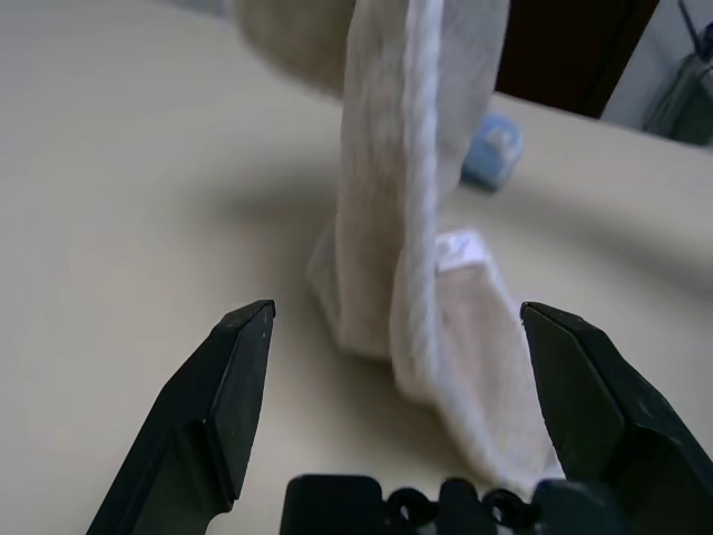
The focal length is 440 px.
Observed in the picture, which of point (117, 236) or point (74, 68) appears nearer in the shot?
point (117, 236)

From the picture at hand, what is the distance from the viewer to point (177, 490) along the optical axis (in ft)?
0.226

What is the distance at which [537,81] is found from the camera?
4.016 ft

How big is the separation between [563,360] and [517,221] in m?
0.334

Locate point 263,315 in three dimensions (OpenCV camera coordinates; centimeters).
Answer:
(-2.3, 1.1, 11.1)

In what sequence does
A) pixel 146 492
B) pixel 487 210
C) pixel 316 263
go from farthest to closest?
pixel 487 210
pixel 316 263
pixel 146 492

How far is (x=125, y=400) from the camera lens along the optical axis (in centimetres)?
22.0

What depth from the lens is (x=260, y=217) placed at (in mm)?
358

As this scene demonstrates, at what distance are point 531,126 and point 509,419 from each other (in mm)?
504

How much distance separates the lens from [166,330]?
0.846 feet

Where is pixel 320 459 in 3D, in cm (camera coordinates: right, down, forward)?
(-1.7, 8.9, 20.6)

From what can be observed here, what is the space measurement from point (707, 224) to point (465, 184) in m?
0.263

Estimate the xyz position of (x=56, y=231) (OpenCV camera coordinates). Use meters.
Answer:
(-0.214, -0.028, 0.312)

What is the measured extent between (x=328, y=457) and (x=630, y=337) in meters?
0.233

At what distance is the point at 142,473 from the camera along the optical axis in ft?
0.208

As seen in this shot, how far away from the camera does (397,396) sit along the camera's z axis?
0.797ft

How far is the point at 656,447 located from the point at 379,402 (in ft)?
0.578

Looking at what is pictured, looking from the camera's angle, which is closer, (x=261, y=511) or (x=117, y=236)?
(x=261, y=511)

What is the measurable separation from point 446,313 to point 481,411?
7.0 cm

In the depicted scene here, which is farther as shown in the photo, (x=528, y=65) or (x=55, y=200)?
(x=528, y=65)

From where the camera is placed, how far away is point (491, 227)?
1.291ft

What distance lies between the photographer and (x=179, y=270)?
0.979 feet

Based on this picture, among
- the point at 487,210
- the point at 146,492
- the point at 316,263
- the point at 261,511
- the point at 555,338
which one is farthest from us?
the point at 487,210
